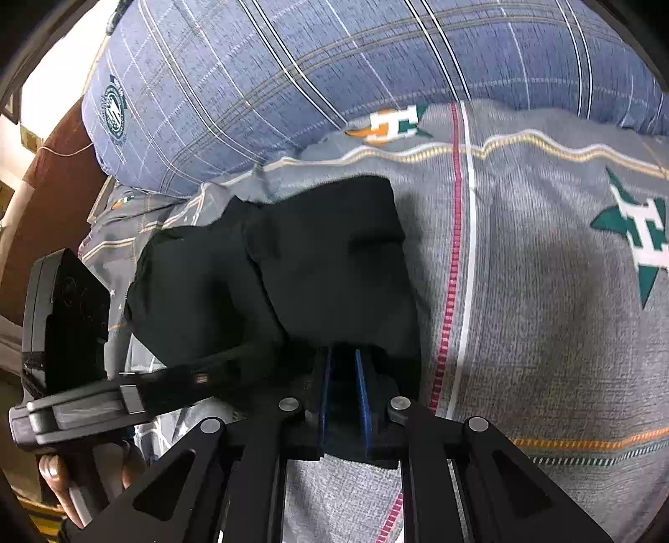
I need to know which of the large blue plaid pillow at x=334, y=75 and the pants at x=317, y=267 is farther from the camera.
large blue plaid pillow
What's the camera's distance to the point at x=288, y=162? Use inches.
11.3
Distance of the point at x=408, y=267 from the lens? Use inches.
6.0
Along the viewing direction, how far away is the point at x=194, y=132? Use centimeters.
30.8
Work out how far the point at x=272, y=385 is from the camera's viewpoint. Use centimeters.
15.5
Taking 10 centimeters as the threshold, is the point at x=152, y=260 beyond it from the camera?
yes
